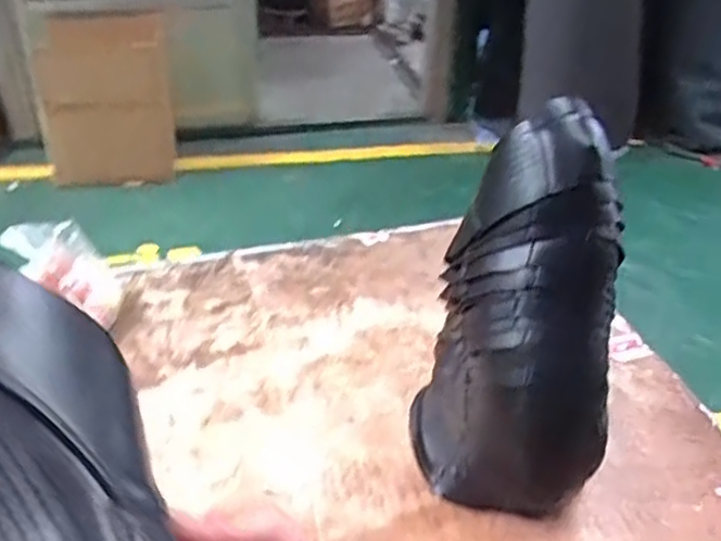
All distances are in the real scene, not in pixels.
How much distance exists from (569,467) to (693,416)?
1.003 ft

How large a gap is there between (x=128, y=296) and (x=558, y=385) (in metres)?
0.695

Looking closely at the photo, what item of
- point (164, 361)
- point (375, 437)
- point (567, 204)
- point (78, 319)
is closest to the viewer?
point (78, 319)

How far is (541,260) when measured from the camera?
26.20 inches

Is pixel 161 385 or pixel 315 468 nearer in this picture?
pixel 315 468

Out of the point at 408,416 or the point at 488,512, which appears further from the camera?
the point at 408,416

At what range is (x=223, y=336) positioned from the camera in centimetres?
105.8

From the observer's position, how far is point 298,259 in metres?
1.232

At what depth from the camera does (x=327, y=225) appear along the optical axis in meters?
2.595

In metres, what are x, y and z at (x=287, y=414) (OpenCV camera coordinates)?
(-0.094, 0.184, 0.946)

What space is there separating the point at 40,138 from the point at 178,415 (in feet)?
6.846

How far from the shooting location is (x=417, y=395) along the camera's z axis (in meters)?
0.943

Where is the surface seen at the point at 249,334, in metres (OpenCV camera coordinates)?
(-0.162, 0.092, 1.075)

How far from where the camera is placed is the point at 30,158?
271.1 centimetres

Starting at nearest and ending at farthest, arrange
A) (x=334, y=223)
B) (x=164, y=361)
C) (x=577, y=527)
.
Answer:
(x=577, y=527), (x=164, y=361), (x=334, y=223)

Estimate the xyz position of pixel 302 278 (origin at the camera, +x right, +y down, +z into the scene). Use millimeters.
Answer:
(-94, 13, 1193)

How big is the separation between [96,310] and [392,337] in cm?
42.8

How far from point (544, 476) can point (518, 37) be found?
2.325 metres

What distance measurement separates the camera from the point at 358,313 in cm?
111.4

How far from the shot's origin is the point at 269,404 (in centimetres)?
94.8

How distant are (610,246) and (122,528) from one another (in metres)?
0.543

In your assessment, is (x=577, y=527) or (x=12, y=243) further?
(x=12, y=243)

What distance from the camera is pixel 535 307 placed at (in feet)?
2.206
